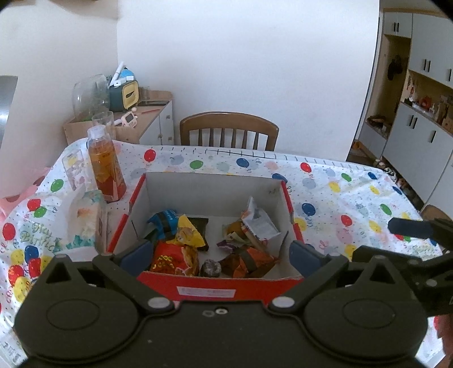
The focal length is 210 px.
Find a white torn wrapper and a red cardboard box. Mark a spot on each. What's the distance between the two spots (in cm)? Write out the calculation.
White torn wrapper: at (259, 222), depth ≈ 38.8 cm
Red cardboard box: at (209, 287), depth ≈ 25.4 cm
Difference across the image ≈ 10.8 cm
Depth difference = 38.8 - 25.4 = 13.4 cm
Straight-line distance = sqrt(difference across the image^2 + depth difference^2) = sqrt(10.8^2 + 13.4^2) = 17.2 cm
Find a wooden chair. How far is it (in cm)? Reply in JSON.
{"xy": [229, 121], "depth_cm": 90.6}
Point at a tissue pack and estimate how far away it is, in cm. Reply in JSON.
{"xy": [84, 218], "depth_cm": 32.0}
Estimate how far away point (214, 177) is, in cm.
39.9
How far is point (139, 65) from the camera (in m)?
1.00
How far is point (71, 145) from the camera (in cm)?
55.3
